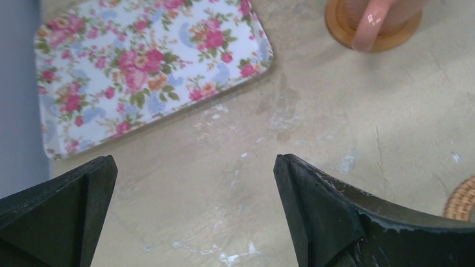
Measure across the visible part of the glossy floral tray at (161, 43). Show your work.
Physical span ~ 29.8 cm
Edge pixels: (39, 94), (248, 1)
Apparent span = sqrt((248 - 39)**2 + (94 - 1)**2) = 229 px
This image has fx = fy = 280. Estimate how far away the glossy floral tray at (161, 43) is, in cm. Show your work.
Distance from the camera = focal length * physical span / apparent span = 280 * 29.8 / 229 = 36.4 cm
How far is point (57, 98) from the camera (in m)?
0.375
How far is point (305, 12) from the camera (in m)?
0.314
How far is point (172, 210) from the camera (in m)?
0.291
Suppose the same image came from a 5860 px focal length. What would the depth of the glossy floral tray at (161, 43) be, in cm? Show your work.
Distance from the camera = focal length * physical span / apparent span = 5860 * 29.8 / 229 = 762.6 cm
